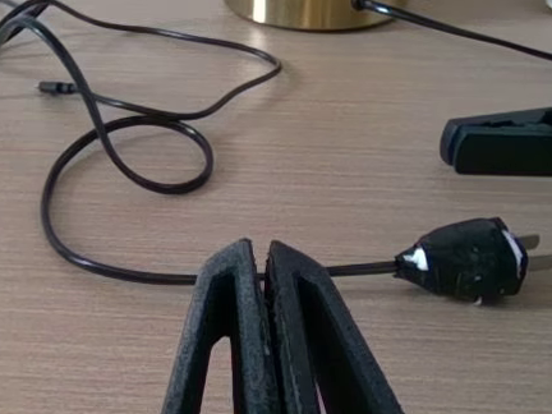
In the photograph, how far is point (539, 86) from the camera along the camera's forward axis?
466mm

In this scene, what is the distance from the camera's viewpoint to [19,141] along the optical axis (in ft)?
1.265

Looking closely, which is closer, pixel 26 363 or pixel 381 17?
pixel 26 363

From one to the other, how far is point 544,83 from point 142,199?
242 mm

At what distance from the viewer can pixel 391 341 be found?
0.950ft

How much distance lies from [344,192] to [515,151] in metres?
0.079

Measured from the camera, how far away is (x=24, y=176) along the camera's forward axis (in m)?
0.360

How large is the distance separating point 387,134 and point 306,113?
4.3 centimetres

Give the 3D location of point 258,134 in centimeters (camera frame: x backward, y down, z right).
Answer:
(-40.3, -3.4, -1.0)

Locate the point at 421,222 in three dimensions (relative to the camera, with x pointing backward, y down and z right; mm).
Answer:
(-352, 7, 59)

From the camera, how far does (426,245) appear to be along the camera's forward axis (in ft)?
0.989

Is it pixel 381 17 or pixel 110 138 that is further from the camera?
pixel 381 17

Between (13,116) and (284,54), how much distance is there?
0.162 m

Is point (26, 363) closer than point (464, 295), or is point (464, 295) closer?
point (26, 363)

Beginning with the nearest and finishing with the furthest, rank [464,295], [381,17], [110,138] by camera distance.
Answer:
1. [464,295]
2. [110,138]
3. [381,17]

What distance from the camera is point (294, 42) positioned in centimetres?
50.1

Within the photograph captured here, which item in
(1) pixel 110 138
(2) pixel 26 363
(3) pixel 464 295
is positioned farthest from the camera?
(1) pixel 110 138

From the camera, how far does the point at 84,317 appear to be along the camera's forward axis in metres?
0.286

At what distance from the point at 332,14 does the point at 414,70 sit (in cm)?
6.6

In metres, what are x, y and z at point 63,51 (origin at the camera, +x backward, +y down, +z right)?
(-0.434, -0.081, -0.113)

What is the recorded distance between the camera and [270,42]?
499mm

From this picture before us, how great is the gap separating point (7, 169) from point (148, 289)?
4.31 inches

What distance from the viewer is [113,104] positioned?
41.8 centimetres
